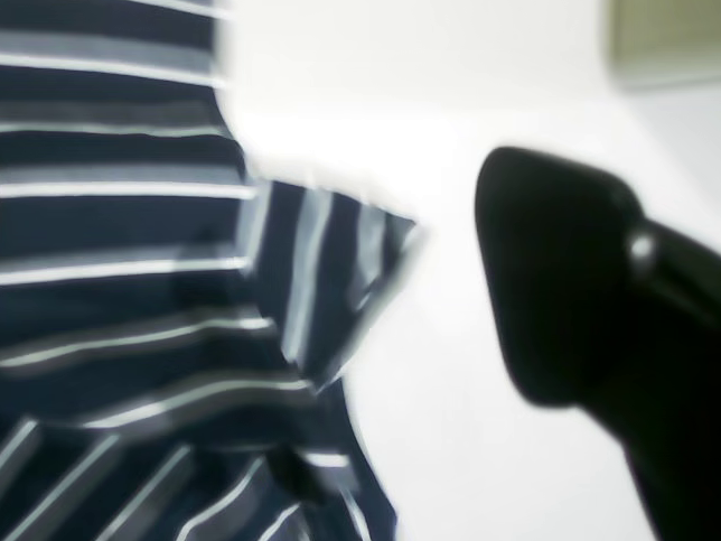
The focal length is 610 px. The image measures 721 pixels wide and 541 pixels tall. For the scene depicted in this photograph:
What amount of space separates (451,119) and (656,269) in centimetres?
26.2

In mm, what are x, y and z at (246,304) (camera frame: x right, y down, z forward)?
(-48, 14, 254)

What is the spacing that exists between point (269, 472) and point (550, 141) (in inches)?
9.37

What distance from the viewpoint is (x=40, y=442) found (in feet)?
0.68

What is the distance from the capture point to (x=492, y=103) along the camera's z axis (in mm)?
337

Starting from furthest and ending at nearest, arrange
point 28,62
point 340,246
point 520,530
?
point 520,530 > point 340,246 > point 28,62

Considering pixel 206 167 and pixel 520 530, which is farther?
pixel 520 530

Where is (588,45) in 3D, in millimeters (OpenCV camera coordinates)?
(129, -132, 383)

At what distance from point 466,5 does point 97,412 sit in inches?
10.19

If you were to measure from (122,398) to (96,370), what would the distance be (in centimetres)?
1.6

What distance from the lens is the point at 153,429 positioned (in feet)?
0.77

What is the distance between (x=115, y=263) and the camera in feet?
0.71

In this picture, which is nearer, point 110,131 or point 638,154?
point 110,131

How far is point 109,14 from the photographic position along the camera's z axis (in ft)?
0.66

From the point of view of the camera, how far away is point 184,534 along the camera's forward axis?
0.25 metres

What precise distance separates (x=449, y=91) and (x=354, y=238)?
0.09 meters

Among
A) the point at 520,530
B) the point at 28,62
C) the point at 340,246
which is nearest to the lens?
the point at 28,62

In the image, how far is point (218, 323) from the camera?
0.25m

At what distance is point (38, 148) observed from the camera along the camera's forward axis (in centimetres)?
19.3

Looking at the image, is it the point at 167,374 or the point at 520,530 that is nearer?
the point at 167,374

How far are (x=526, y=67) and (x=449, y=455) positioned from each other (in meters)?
0.21

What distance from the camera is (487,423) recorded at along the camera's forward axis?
0.37m

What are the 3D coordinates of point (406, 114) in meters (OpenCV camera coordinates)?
(0.021, -0.075, 0.301)
